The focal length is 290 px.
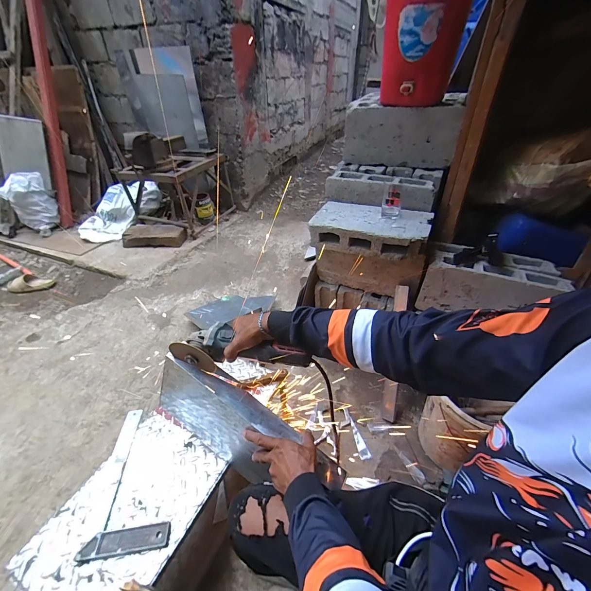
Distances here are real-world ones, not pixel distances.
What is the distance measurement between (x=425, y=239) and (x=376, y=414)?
0.710m

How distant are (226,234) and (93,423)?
1.725 m

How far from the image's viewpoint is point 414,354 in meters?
0.385

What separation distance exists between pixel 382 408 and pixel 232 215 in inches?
88.50

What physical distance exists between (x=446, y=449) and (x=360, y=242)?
0.715 m

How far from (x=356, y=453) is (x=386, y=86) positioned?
1302 millimetres

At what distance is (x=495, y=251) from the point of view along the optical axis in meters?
1.004

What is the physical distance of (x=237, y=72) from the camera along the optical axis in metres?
2.224

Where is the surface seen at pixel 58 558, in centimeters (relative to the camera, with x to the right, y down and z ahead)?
(-49.6, 54.9, 60.3)

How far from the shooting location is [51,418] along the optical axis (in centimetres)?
118.1

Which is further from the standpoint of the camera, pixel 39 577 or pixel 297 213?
pixel 297 213

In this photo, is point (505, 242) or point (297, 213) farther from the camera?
point (297, 213)

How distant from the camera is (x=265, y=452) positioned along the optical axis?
23.08 inches

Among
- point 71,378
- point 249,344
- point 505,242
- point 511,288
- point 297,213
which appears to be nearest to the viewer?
point 249,344

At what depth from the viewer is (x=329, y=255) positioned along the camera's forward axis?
1.139 metres

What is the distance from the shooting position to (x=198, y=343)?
0.593m

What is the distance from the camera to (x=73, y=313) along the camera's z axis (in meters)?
1.679

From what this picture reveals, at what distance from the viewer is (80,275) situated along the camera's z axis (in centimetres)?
204.1

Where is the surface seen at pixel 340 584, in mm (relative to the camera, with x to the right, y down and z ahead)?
(49, 311, 311)

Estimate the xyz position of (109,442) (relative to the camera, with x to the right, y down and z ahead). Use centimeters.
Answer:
(-71.6, 56.6, 111.2)

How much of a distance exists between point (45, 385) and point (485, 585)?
5.576 ft

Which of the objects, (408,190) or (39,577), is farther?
(408,190)

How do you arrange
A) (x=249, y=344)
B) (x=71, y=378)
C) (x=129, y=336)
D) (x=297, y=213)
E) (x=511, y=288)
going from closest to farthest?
1. (x=249, y=344)
2. (x=511, y=288)
3. (x=71, y=378)
4. (x=129, y=336)
5. (x=297, y=213)
